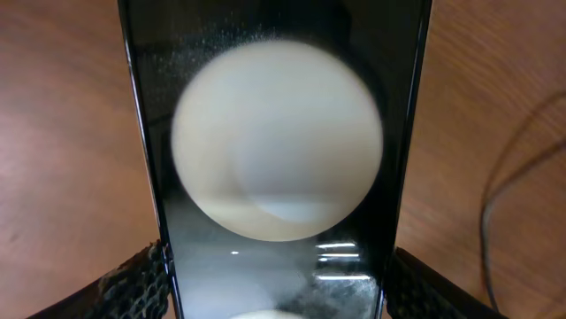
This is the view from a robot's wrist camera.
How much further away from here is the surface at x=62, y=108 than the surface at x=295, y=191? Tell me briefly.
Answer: I'd say 14.7 centimetres.
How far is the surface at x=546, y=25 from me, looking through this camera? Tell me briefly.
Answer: 27.2 centimetres.
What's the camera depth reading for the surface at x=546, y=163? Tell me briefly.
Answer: That's 31.5 centimetres.
